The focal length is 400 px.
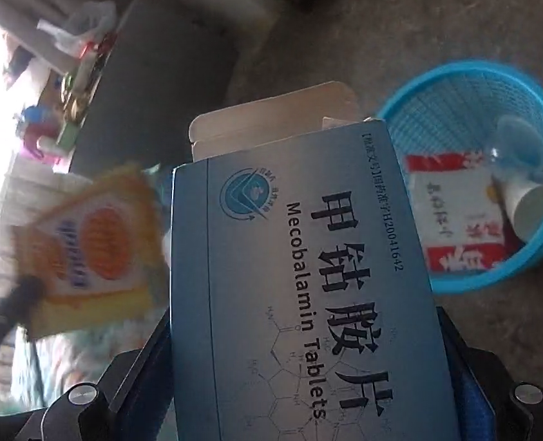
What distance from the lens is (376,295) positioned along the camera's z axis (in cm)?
9.0

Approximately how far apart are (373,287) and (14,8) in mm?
1461

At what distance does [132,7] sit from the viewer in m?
0.997

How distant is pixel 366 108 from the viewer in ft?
2.528

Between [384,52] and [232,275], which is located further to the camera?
[384,52]

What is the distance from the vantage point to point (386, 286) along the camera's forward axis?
9.0 cm

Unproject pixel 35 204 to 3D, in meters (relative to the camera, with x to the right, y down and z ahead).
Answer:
(-1.445, -0.093, 2.104)

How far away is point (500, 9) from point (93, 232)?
74.4 cm

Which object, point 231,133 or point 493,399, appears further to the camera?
point 231,133

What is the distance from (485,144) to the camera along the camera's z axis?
18.48 inches

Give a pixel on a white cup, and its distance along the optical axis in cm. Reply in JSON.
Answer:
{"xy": [528, 206], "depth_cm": 39.5}

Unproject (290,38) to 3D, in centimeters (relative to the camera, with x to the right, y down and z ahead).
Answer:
(4.5, -51.2, 103.7)

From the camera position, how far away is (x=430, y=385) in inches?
3.12

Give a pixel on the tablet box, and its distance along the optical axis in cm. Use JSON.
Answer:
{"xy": [312, 347], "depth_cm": 8.8}

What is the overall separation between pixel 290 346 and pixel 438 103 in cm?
44.0

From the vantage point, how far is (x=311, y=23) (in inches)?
38.53

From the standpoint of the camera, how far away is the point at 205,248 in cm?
10.6

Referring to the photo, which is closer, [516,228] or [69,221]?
[69,221]

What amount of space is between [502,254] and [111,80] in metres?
1.023
